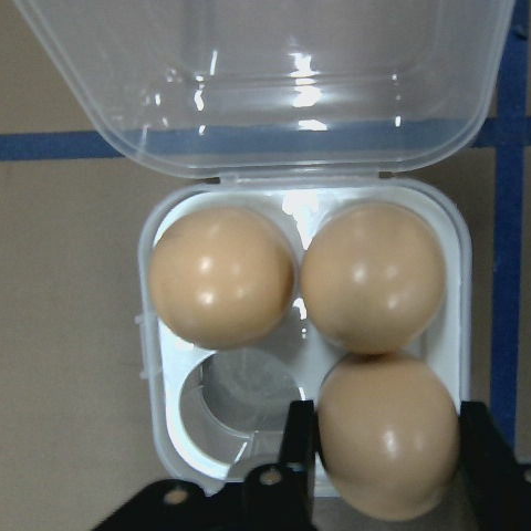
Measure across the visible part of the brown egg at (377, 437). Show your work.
Real size ≈ 3.9 cm
Edge pixels: (321, 442), (458, 431)
Size in pixels = sqrt((458 - 321)^2 + (442 - 431)^2) = 137 px
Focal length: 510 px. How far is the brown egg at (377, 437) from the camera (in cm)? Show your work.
Distance from the camera = focal length * real size / size in pixels = 510 * 3.9 / 137 = 14.5 cm
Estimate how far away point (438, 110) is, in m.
0.178
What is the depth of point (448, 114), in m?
0.178
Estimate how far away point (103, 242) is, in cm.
19.3
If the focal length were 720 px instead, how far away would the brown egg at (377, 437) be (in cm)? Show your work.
Distance from the camera = focal length * real size / size in pixels = 720 * 3.9 / 137 = 20.5 cm
